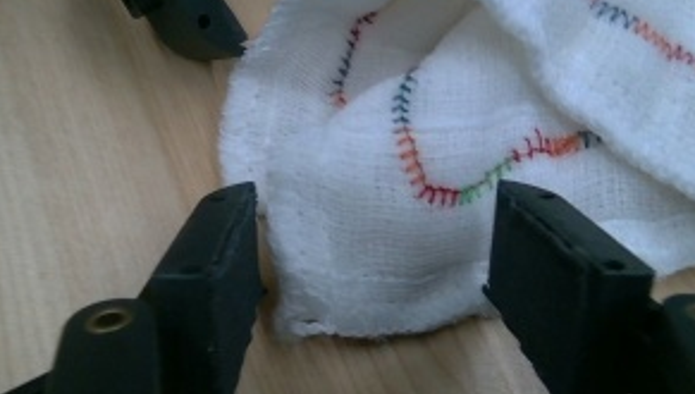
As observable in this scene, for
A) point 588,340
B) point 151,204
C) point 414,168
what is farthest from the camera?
point 151,204

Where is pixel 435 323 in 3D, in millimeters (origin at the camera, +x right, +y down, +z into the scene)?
(18, 25, 106)

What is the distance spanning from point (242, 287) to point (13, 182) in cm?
6.8

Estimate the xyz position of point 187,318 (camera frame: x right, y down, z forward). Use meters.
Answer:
(-0.020, 0.015, 0.063)

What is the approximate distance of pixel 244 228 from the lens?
7.7 centimetres

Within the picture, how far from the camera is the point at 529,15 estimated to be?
0.094 m

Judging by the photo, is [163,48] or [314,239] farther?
[163,48]

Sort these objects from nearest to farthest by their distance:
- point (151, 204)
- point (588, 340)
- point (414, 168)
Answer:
point (588, 340) → point (414, 168) → point (151, 204)

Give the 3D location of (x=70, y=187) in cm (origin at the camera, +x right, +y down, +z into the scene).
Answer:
(-6.1, -0.2, 11.1)

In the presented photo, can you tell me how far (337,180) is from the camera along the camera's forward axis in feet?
0.288

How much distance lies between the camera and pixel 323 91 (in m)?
0.101

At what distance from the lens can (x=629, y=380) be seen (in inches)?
2.63

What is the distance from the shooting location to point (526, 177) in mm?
99

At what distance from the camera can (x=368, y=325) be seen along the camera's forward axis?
0.101m

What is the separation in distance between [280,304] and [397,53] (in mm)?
52

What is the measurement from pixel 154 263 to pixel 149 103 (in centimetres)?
4.0

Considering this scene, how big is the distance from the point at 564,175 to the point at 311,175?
49 mm

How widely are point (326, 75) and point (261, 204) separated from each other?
0.092 ft

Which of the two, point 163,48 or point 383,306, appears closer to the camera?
point 383,306

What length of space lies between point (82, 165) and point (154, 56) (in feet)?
0.112

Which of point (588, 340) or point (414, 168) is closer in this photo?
point (588, 340)

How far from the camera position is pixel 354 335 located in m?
0.104

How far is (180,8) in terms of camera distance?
4.39 inches
